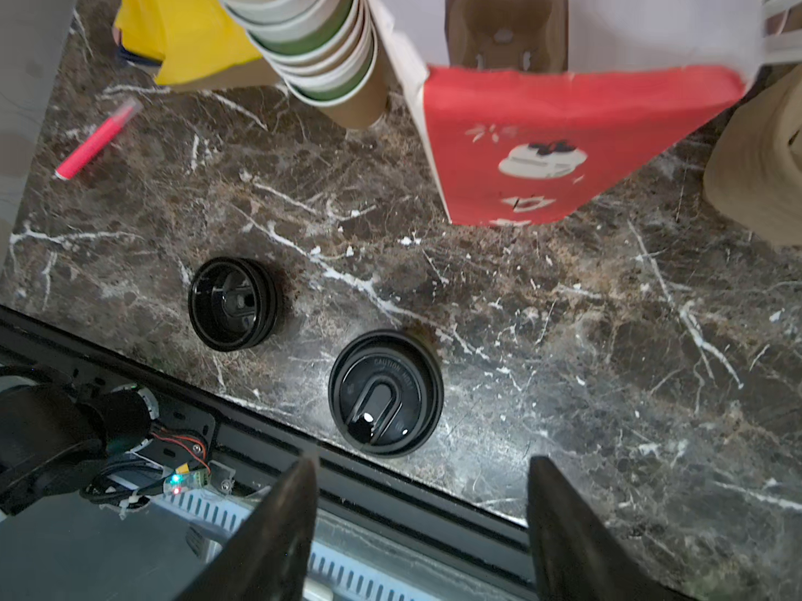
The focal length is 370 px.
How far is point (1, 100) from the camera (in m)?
0.478
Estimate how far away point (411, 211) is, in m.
0.394
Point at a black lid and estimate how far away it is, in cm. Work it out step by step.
Position in the image: (386, 384)
Endpoints: (329, 393), (442, 393)
Apparent size = 442 - 329 = 113 px
Real size ≈ 8.4 cm
Depth = focal length × real size / apparent size = 370 × 8.4 / 113 = 27.5 cm
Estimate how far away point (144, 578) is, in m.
0.418
